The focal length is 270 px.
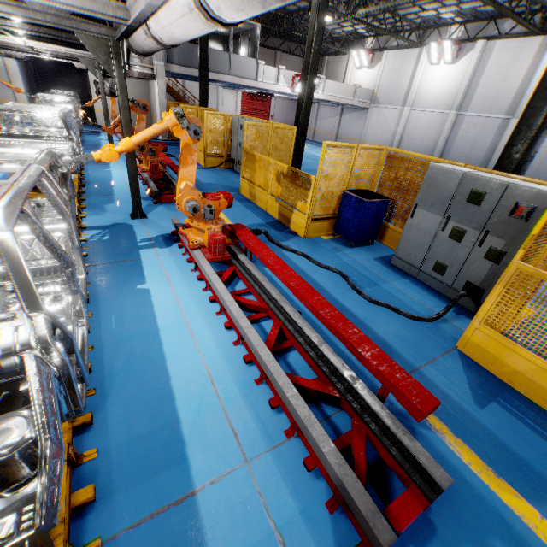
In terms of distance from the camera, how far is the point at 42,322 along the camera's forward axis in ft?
5.97

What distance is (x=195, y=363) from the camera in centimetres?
327

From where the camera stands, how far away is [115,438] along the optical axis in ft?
8.10

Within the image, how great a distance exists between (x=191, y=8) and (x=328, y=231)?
18.3ft

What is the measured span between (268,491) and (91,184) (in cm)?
951

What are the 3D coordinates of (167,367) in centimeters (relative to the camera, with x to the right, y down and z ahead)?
(-124, 109, 318)

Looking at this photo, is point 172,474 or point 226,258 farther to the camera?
point 226,258

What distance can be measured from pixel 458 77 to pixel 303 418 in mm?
25482

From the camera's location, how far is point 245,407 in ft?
9.46

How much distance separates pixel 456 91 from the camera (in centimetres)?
1916

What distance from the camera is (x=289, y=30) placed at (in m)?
21.7

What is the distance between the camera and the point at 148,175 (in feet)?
28.5

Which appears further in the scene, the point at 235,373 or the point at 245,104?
the point at 245,104

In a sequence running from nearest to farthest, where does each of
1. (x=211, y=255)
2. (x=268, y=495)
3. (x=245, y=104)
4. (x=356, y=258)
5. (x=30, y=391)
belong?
(x=30, y=391), (x=268, y=495), (x=211, y=255), (x=356, y=258), (x=245, y=104)

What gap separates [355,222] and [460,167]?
2251 millimetres

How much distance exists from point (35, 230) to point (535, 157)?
23.4 m

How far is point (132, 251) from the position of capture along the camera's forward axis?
5.31 metres

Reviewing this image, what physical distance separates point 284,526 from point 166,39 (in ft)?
16.6

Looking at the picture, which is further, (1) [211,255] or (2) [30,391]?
(1) [211,255]

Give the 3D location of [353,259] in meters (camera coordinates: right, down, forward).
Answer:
(1.83, -0.32, 6.26)

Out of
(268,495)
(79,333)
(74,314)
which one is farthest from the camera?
(74,314)

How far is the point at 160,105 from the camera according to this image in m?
17.1

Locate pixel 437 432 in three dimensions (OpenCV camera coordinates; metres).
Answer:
(1.74, 1.69, 2.91)
